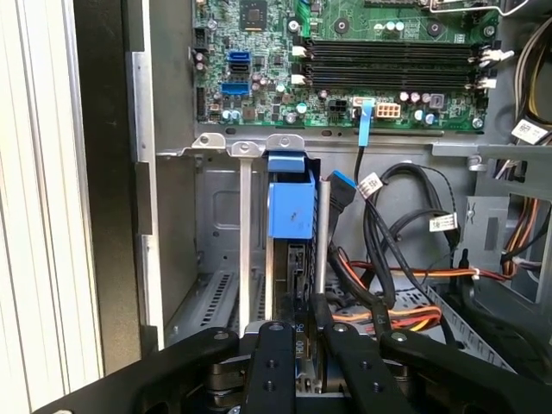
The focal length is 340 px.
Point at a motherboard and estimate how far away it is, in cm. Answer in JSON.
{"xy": [279, 62], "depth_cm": 27.9}
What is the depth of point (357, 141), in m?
0.302
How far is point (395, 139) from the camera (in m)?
0.300
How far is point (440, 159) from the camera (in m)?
0.306
